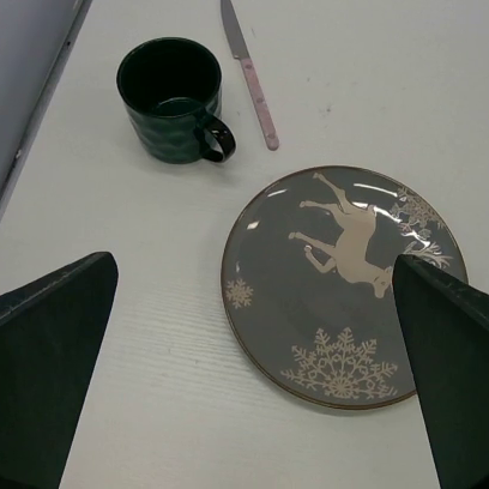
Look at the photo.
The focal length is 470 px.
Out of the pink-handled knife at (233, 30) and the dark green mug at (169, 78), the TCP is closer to the dark green mug.
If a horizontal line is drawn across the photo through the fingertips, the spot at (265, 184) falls above it.
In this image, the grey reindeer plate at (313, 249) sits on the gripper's right.
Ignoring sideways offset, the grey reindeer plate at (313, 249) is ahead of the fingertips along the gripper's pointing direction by 16 centimetres.
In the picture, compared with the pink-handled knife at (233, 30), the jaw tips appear lower.
